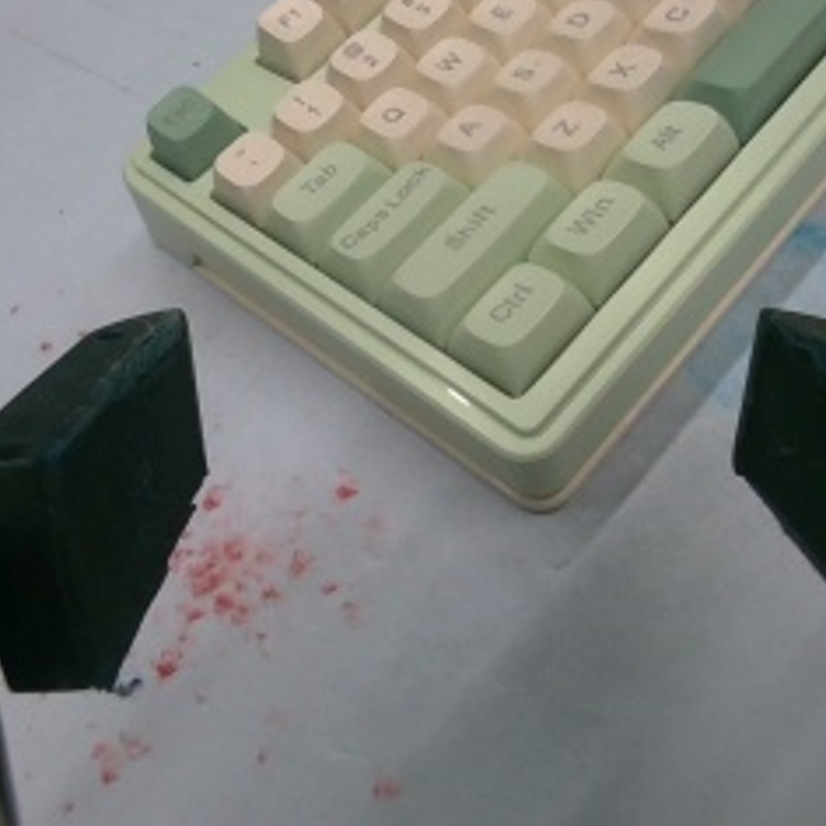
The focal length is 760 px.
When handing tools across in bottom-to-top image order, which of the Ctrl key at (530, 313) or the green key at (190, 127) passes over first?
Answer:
the Ctrl key
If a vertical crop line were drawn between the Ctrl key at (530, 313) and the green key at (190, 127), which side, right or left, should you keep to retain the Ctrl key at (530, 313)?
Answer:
right
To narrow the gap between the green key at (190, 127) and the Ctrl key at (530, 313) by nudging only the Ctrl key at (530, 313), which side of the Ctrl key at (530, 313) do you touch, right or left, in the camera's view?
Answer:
right
